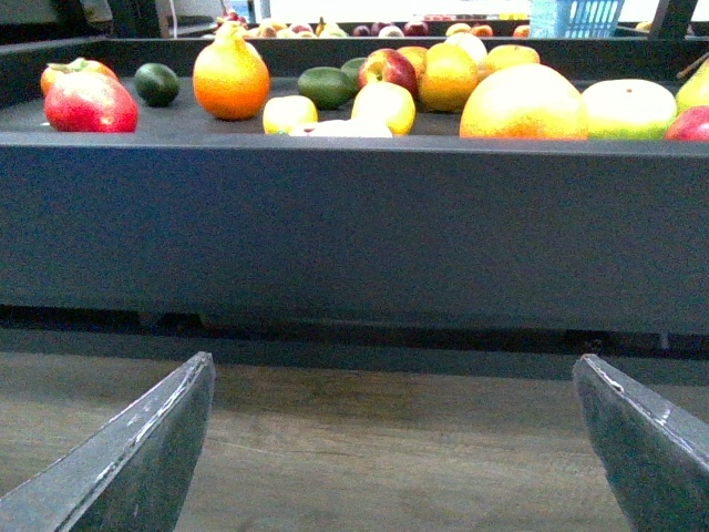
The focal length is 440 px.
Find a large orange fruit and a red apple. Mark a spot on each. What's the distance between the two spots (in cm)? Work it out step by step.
Large orange fruit: pixel (223, 93), depth ≈ 52.7 cm
Red apple: pixel (384, 65), depth ≈ 55.2 cm
Gap across the image ≈ 20.1 cm
Depth gap = 55.2 - 52.7 = 2.5 cm
Distance = √(gap across the image² + depth gap²) = √(20.1² + 2.5²) = 20.3 cm
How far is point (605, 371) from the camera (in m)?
0.091
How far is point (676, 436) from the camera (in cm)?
7.2
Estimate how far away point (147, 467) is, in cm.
7.3
